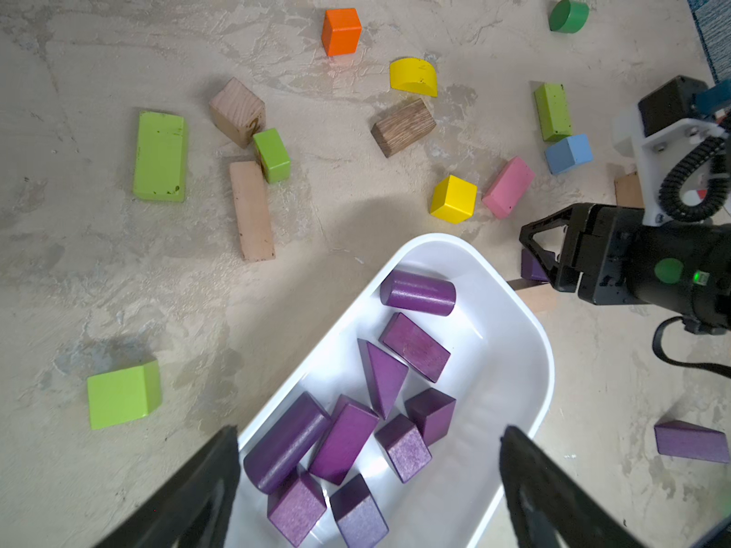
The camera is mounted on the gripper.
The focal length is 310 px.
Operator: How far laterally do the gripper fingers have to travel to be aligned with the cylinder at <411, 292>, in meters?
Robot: Close to 0.033 meters to the right.
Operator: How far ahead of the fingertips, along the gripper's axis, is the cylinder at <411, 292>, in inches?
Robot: 5.9 inches ahead.
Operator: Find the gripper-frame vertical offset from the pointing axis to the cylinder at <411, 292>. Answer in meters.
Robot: Shift 0.042 meters down.
